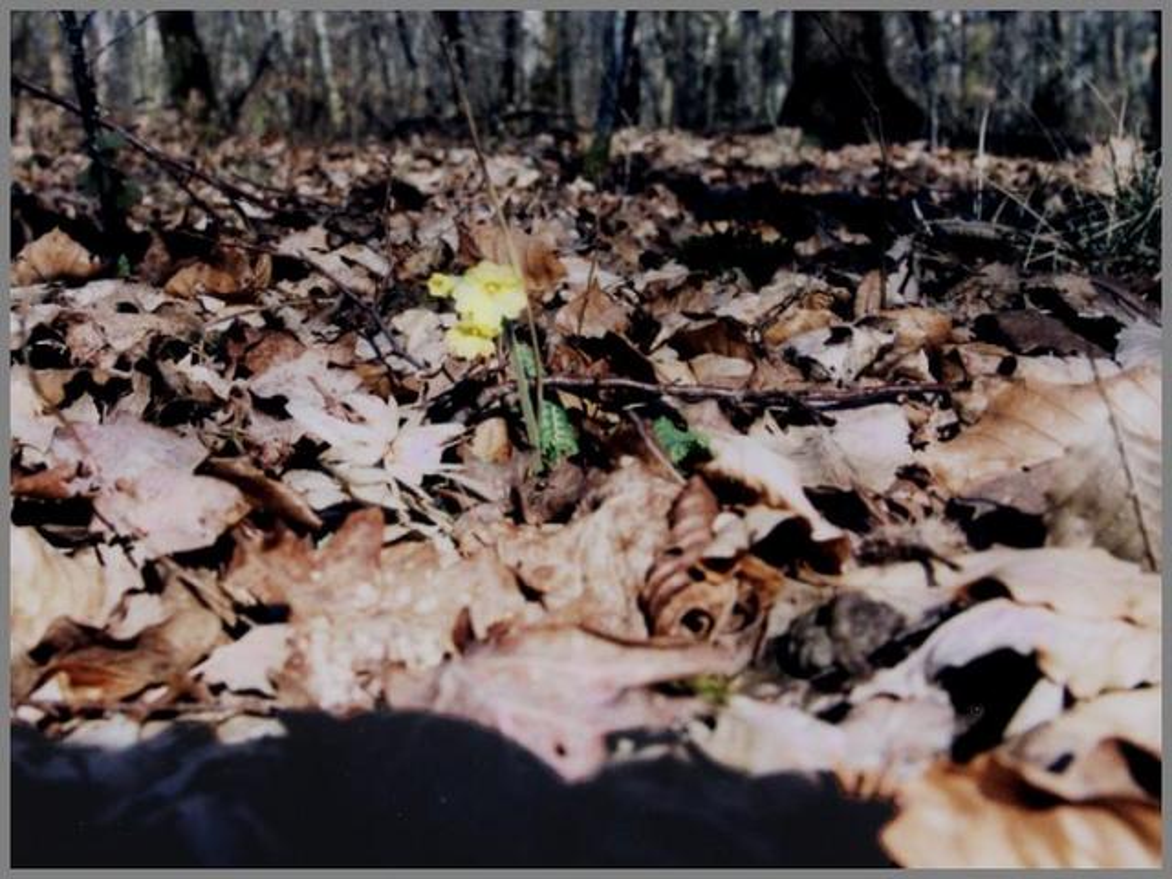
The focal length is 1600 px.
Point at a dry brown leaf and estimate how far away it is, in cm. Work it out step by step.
Location: (563, 691)
Edge pixels: (390, 698), (742, 665)
Apparent size = sqrt((742 - 390)^2 + (698 - 665)^2) = 354 px
Real size ≈ 14.1 cm
Distance from the camera = focal length * real size / apparent size = 1600 * 14.1 / 354 = 63.7 cm
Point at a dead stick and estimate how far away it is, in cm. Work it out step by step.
Location: (744, 394)
Edge pixels: (546, 383), (949, 390)
Apparent size = sqrt((949 - 546)^2 + (390 - 383)^2) = 403 px
Real size ≈ 20.4 cm
Distance from the camera = focal length * real size / apparent size = 1600 * 20.4 / 403 = 81.0 cm
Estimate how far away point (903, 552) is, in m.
0.680
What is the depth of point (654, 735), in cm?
62.7
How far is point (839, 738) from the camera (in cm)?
62.2
